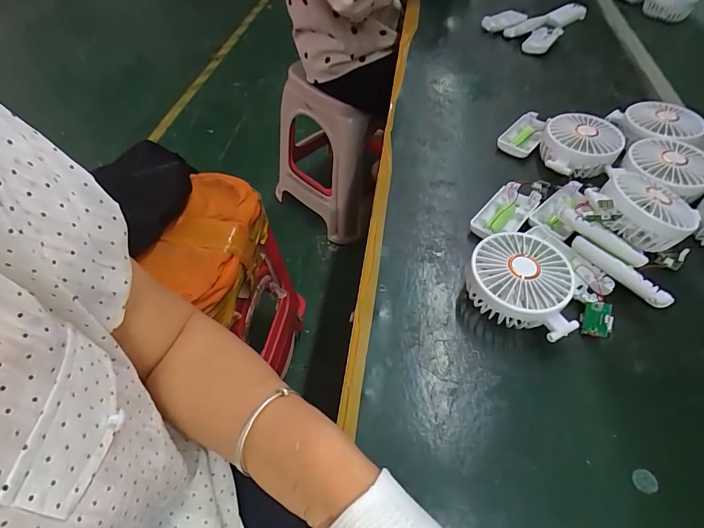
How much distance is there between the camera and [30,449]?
17.3 cm

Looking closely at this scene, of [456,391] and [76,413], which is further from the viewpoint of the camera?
[456,391]

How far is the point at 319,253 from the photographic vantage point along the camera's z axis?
1311 millimetres

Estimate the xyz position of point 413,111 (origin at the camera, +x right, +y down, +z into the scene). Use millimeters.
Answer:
(89, -223, 559)

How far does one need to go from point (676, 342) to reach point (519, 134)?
0.314 metres

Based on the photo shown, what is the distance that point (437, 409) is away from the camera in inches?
12.23

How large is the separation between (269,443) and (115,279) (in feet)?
0.474

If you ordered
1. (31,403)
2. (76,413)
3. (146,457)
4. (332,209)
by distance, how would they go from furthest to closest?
(332,209), (146,457), (76,413), (31,403)

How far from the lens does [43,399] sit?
0.605 feet

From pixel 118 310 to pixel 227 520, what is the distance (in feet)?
0.663

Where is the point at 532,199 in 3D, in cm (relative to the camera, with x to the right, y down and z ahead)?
(20.6, -7.4, 43.7)

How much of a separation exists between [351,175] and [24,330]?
1.028 m

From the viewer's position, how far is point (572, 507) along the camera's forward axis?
10.57 inches

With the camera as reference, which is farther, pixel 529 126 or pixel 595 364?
pixel 529 126

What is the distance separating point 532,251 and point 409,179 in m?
0.188

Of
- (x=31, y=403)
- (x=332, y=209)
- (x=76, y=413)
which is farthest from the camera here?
(x=332, y=209)

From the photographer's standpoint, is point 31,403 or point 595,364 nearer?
point 31,403

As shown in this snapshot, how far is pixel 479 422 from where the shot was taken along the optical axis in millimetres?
305

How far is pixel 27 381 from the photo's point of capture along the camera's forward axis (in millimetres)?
179

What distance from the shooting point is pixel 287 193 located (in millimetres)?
1313

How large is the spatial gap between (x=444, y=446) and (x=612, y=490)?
0.391 ft

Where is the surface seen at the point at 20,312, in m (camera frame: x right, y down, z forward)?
(-0.158, 0.023, 0.183)

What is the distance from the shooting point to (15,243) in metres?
0.178
